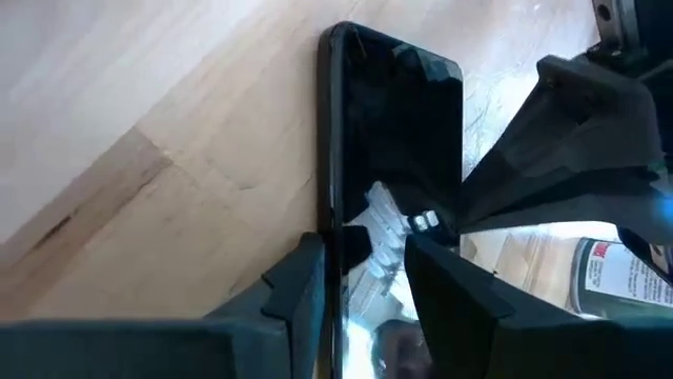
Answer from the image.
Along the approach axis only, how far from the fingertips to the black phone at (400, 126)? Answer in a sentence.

The forward offset of the black phone at (400, 126) from the gripper's fingertips along the gripper's pointing direction is 1.9 cm.

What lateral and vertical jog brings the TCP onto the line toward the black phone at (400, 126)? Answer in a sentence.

For the TCP to aim directly at the black phone at (400, 126), the required in-plane correction is 1.0 cm to the right and 3.7 cm up.

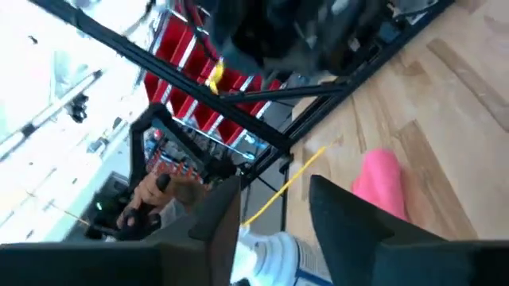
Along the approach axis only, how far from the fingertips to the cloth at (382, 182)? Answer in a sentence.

The forward offset of the cloth at (382, 182) from the gripper's fingertips along the gripper's pointing direction is 20.2 cm.

